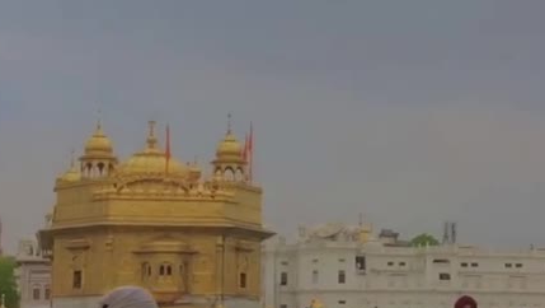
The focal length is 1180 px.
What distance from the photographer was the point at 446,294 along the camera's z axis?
72012 millimetres

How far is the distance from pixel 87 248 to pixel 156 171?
12.2ft

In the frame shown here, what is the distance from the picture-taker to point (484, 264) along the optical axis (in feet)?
255

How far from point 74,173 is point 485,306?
3422 centimetres

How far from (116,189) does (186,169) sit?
3.51 meters

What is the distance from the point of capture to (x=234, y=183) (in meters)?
41.1

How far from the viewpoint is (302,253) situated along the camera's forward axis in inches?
2939

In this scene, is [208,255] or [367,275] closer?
[208,255]

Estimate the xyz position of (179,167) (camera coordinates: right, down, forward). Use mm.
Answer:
(-3306, 475, 42322)

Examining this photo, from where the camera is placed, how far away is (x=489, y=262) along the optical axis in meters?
78.0

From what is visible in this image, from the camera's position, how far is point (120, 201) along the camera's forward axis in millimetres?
39144

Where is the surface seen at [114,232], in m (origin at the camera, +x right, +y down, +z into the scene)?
(-5.14, 2.55, 38.86)

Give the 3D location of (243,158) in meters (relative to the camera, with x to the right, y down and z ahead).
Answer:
(-1.07, 0.16, 43.44)

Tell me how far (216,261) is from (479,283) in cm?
3697

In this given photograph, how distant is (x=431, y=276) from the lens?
2906 inches

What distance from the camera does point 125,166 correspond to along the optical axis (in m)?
42.2

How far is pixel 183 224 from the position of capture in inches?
1546

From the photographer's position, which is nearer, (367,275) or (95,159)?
(95,159)

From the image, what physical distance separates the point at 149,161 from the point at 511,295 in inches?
1436

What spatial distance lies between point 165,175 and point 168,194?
46.5 inches

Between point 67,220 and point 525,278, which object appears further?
point 525,278
